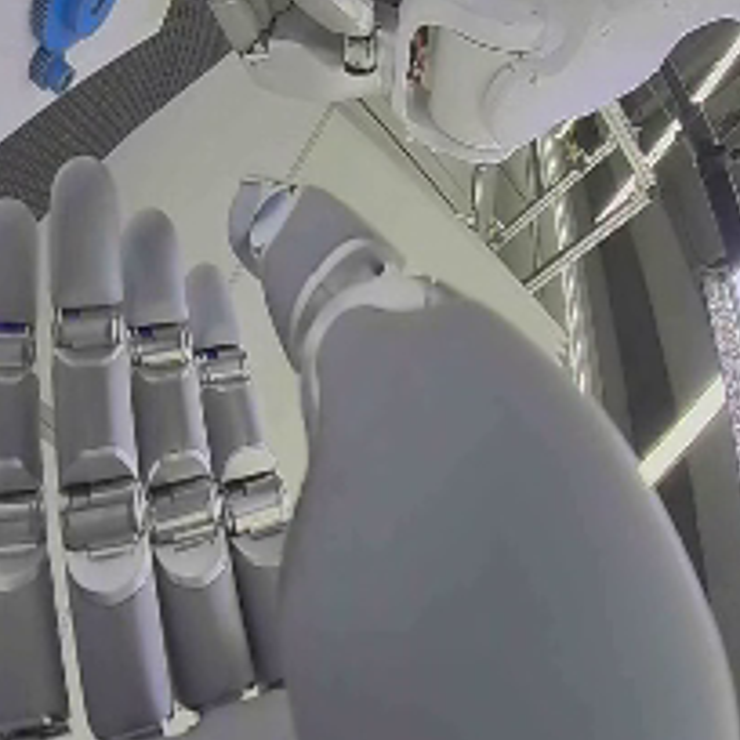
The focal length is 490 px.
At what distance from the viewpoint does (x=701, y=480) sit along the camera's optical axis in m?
2.32

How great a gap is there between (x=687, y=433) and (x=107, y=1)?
1.89m

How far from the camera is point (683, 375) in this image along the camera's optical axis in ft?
8.03

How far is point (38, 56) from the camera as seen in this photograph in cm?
21.9

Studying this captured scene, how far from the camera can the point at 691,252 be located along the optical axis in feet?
8.62

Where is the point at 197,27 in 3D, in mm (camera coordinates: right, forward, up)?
(-186, 476, 306)

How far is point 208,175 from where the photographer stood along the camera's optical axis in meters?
1.22

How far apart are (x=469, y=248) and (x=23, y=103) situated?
1377 millimetres

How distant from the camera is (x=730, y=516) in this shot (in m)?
2.10

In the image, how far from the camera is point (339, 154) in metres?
1.46

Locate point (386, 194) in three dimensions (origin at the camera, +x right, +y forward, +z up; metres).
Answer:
(0.053, 1.492, 0.436)

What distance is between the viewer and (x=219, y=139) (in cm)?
122.8

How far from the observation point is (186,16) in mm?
423

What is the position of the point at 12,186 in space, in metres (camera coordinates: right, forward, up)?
(-0.264, 0.299, 0.113)
